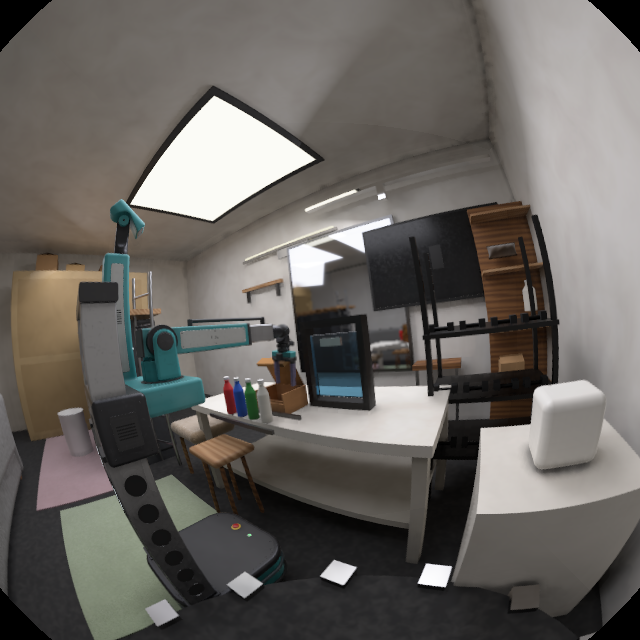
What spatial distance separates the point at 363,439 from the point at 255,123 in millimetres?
2417

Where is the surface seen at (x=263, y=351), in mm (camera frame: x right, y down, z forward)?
(-870, 485, 3788)

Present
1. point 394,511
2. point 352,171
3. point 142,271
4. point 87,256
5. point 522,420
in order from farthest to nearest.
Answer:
point 142,271 → point 87,256 → point 352,171 → point 522,420 → point 394,511

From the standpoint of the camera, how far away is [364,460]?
147.7 cm

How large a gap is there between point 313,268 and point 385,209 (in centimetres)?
116.0

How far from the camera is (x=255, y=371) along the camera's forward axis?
392.3 cm

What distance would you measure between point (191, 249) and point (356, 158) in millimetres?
3650

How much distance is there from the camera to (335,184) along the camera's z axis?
2948 millimetres

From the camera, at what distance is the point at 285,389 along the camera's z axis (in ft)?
4.891

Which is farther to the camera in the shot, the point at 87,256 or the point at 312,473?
the point at 87,256

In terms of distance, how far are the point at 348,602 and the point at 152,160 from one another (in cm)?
326.5

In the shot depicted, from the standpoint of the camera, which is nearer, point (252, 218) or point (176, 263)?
point (252, 218)

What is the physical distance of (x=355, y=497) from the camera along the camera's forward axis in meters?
1.093

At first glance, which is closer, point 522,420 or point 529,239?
point 522,420

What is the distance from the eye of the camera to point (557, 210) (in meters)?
0.960

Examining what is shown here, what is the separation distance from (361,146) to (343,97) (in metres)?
0.753

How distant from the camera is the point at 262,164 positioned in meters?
2.323

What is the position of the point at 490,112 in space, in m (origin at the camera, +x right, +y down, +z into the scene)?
(1.598, -1.945, 1.386)

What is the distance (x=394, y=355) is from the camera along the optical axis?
262.8cm

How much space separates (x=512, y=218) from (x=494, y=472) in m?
2.208

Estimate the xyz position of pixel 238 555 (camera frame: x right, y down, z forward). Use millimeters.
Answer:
(-340, 983, 682)

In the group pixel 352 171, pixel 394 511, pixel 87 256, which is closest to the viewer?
pixel 394 511

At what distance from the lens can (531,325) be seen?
2.954ft
